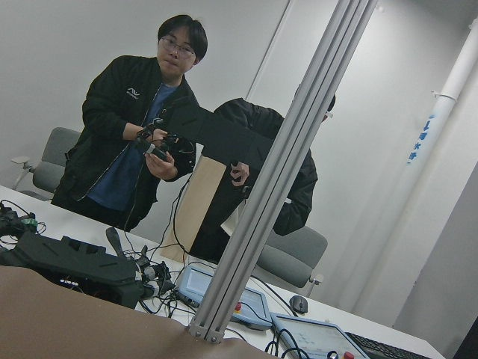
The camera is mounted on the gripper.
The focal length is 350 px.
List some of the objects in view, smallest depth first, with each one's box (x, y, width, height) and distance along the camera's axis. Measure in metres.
aluminum extrusion post: [189, 0, 188, 343]; 0.616 m
wooden board: [160, 156, 66, 107]; 1.241 m
black computer mouse: [289, 295, 19, 18]; 1.325 m
gray office chair: [11, 127, 69, 73]; 2.235 m
white pipe: [245, 0, 50, 101]; 2.461 m
gray office chair: [257, 227, 71, 69]; 2.567 m
white pipe: [338, 19, 140, 296]; 2.603 m

